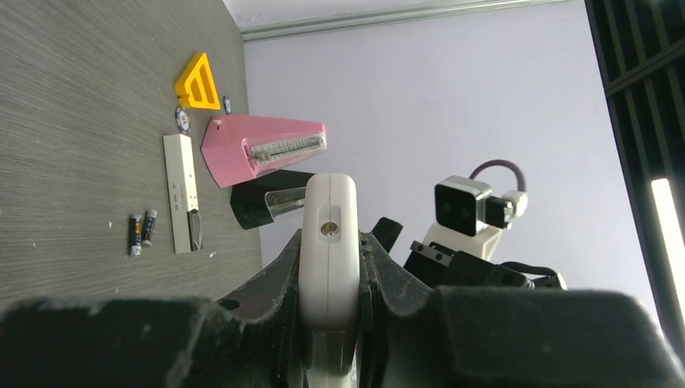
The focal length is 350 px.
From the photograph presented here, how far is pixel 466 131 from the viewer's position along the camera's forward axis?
2.955ft

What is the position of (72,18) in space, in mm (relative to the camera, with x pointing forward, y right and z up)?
(313, -245, 160)

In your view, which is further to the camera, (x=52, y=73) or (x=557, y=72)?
(x=557, y=72)

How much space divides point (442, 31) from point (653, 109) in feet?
6.33

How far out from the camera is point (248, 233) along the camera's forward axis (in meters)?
0.75

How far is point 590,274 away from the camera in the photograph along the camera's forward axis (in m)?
0.84

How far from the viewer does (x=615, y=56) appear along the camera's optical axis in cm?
236.4

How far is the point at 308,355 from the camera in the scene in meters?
0.10

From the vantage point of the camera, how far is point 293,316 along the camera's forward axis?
9.2cm

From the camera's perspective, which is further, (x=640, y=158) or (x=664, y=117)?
(x=640, y=158)

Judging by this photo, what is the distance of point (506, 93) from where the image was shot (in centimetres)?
91.0

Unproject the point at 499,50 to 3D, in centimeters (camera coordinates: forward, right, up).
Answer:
(92.5, 42.0, 38.5)

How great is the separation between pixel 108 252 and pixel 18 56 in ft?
0.56

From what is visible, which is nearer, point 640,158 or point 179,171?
point 179,171

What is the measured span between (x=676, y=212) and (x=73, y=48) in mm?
2750

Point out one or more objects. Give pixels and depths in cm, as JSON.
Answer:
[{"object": "slim white strip", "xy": [179, 190], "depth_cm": 44.1}, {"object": "remote", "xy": [329, 242], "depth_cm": 10.3}]

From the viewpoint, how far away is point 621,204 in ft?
2.83

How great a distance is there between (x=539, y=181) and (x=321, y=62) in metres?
0.64
